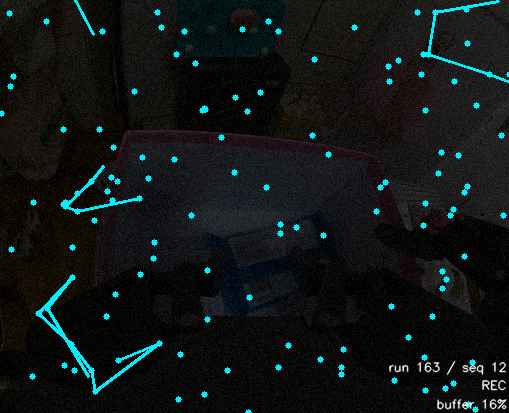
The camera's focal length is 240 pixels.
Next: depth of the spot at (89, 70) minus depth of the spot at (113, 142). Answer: About -0.272 m
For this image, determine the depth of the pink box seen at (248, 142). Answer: About 0.161 m
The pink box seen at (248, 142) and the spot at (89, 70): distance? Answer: About 0.993 m
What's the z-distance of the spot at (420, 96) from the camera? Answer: About 0.653 m
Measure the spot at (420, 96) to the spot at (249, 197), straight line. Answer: About 0.821 m
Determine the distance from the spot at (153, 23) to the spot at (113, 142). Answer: About 0.612 m
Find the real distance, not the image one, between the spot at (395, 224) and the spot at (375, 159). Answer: About 0.061 m
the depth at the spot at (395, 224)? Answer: About 0.172 m
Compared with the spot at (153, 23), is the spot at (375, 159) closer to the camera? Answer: Yep
